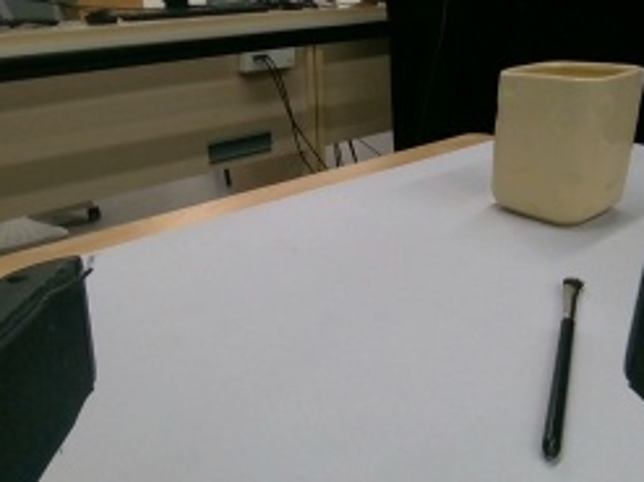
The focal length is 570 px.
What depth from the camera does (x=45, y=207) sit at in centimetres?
139.4

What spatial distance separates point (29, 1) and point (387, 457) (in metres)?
1.926

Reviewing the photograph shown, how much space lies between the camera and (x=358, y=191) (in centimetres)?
52.9

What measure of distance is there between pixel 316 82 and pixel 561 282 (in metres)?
1.449

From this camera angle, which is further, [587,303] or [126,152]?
[126,152]

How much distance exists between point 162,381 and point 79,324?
0.669ft

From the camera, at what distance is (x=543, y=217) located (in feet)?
1.433

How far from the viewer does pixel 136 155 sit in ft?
4.863

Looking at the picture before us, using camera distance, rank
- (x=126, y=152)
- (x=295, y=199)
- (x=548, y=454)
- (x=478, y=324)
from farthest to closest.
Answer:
(x=126, y=152), (x=295, y=199), (x=478, y=324), (x=548, y=454)

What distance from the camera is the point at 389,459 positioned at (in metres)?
0.225

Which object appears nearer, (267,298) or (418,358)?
(418,358)

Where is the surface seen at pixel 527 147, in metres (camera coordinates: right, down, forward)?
(0.152, -0.070, 0.426)

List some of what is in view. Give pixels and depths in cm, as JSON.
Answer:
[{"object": "brush", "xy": [561, 366], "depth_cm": 26.9}]

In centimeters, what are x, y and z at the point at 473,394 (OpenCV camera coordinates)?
(6.9, 7.0, 26.0)

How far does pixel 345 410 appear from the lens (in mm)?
254

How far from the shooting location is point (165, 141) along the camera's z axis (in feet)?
4.979

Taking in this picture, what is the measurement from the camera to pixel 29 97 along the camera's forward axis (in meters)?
1.282

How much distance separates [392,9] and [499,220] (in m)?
1.192
